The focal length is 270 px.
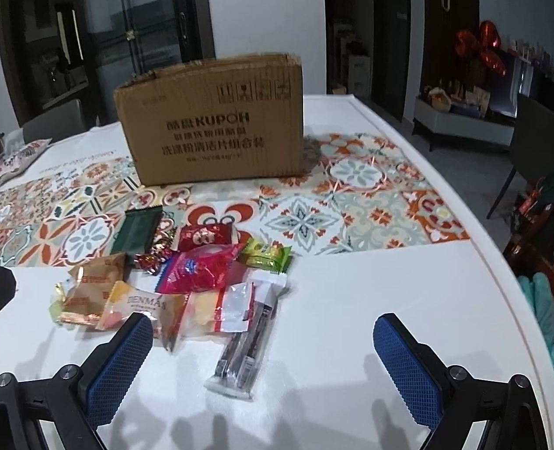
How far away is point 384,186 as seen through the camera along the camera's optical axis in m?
0.34

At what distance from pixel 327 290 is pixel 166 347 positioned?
140 mm

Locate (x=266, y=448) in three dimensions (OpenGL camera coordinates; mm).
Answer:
(-5, -143, -128)

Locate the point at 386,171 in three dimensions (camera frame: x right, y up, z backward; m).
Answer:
(0.161, 0.078, -0.367)

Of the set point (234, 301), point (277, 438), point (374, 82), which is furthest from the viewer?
point (374, 82)

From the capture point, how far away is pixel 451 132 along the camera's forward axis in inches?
74.46

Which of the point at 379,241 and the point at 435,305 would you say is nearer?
the point at 435,305

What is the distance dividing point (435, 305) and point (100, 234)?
380mm

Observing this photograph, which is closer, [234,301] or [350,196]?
[234,301]

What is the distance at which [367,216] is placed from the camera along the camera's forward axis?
292 millimetres

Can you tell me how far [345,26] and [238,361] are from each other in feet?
13.97

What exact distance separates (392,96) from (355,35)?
118.8cm

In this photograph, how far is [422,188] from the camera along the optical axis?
33.5 centimetres

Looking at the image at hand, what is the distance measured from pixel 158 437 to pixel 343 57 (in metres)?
3.94

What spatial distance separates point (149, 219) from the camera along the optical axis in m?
0.29

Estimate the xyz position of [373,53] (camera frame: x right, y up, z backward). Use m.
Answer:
(1.244, 2.180, -2.770)

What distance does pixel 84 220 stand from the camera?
31.6 centimetres

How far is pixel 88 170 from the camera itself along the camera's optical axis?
0.45 meters

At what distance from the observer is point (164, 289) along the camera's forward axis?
0.702 feet

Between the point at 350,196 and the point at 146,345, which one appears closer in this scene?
the point at 146,345

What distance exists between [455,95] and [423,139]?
0.58m

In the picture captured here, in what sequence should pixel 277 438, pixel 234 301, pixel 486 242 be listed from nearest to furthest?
pixel 277 438, pixel 234 301, pixel 486 242

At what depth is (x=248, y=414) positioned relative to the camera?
0.15 meters
